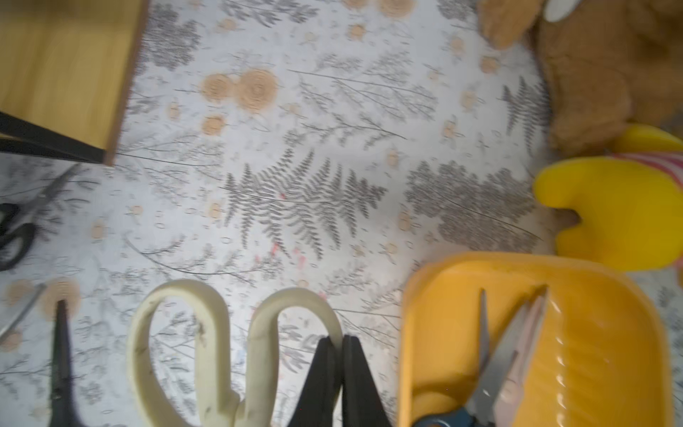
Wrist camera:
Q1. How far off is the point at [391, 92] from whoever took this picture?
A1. About 240 millimeters

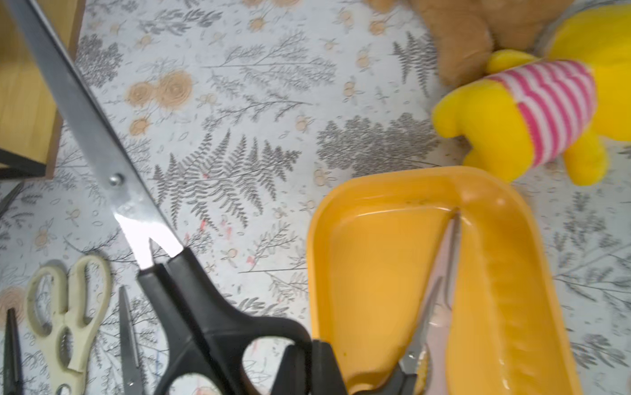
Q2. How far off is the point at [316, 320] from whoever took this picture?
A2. About 209 millimeters

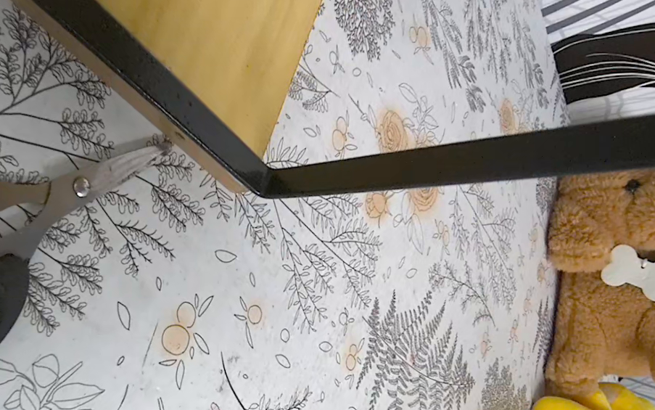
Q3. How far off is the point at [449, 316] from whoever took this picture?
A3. About 356 millimeters

